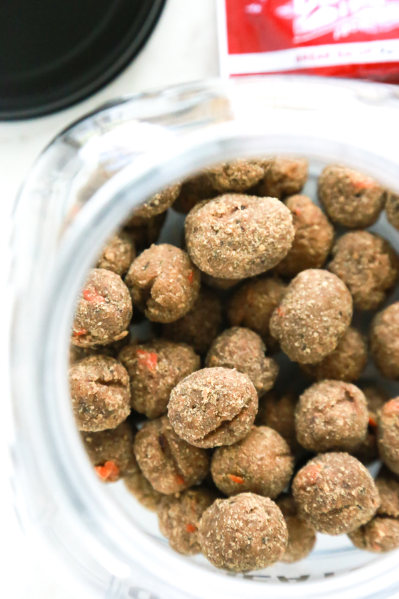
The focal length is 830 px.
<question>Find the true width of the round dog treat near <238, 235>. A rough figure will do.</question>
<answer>~22 millimetres</answer>
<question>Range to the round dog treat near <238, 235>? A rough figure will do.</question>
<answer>~214 millimetres</answer>
